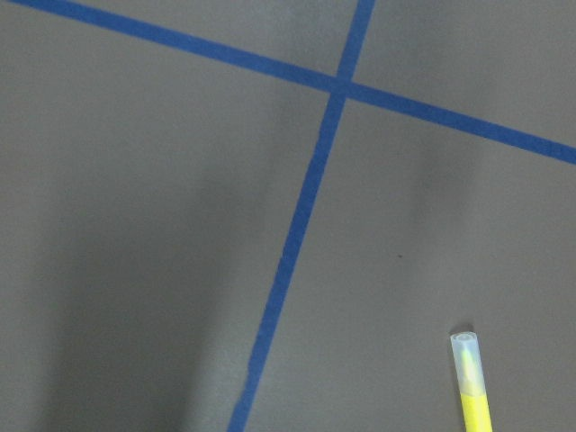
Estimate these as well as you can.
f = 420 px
What distance is point column 99, row 338 from the camera at? Use inches. Digits only.
9.5
Is it more than 5 inches from the camera to point column 486, row 395?
yes
What distance separates point column 292, row 206 from the camera? Use inches. Digits only.
9.4
the depth at point column 333, row 54? Use inches. Digits only.
9.1
Give the depth of point column 351, row 180 relative to the camera. Use inches. Digits only.
9.4
What's the camera's distance to point column 423, row 134? Use inches. Digits only.
9.4
